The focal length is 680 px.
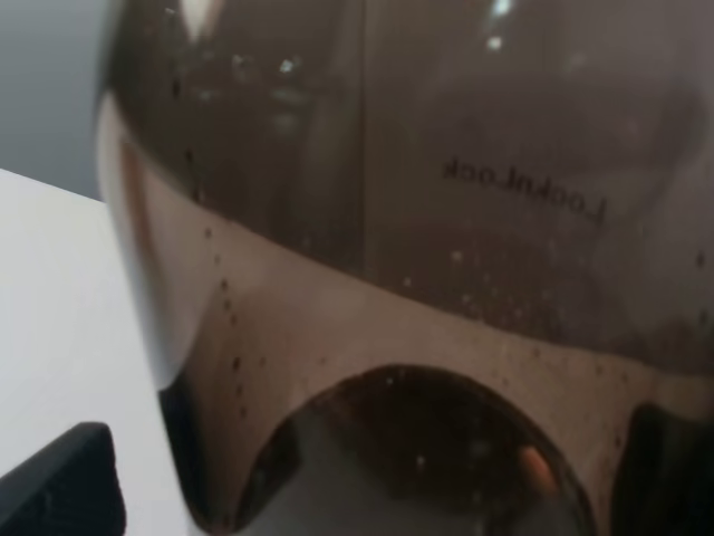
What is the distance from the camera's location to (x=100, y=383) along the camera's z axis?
0.825 ft

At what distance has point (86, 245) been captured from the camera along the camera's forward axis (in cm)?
31.1

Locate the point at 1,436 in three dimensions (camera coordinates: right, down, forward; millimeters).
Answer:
(-120, 56, 231)

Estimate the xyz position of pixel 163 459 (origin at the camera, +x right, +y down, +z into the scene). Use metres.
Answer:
(-0.067, 0.065, 0.234)

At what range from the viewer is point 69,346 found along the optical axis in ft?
0.866

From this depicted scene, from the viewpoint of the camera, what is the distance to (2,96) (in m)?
0.452

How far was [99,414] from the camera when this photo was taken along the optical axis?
0.241 meters

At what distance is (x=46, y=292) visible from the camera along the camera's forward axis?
0.938 ft

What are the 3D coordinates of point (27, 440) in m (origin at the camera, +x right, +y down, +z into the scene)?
(-0.111, 0.057, 0.230)

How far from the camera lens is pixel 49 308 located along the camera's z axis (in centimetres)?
27.9

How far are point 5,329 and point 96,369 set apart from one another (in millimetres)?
44

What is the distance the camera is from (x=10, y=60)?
0.452 m

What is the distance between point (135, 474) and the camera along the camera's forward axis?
8.88 inches
